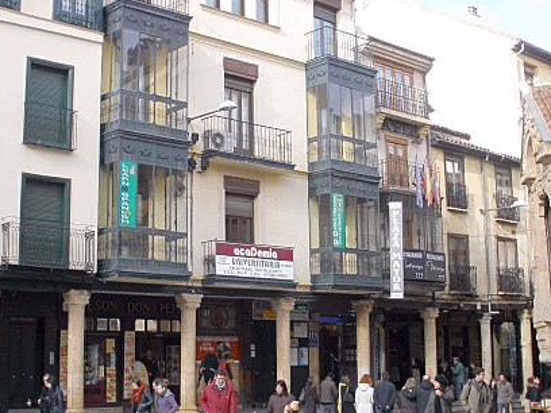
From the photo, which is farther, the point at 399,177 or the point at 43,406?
the point at 399,177

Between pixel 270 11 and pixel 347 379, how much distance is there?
12.6 meters

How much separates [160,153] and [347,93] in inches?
322

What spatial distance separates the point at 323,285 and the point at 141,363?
246 inches

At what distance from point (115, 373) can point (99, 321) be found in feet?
5.60

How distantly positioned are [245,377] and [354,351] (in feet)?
19.3

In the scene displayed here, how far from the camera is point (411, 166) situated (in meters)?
36.9

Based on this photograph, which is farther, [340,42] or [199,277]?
[340,42]

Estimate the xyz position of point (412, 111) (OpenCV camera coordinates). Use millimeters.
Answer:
(5317, -3698, 37084)

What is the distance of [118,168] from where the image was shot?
84.2ft

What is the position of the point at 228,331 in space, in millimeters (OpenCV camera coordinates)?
(-1545, 4130, 31707)

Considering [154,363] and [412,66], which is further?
[412,66]

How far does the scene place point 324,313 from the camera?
34146mm

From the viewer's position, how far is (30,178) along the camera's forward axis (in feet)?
79.9

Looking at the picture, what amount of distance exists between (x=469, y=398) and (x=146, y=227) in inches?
428

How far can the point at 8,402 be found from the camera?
85.8 feet

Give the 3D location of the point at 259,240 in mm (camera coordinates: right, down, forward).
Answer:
(-490, 1078, 30005)

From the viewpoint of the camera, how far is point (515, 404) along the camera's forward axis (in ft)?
122

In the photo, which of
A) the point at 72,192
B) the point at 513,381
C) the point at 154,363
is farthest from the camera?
the point at 513,381

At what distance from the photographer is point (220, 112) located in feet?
96.0

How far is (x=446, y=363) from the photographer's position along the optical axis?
40233 millimetres

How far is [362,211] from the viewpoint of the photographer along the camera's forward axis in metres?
32.6

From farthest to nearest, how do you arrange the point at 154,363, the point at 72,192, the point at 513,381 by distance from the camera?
the point at 513,381 → the point at 154,363 → the point at 72,192
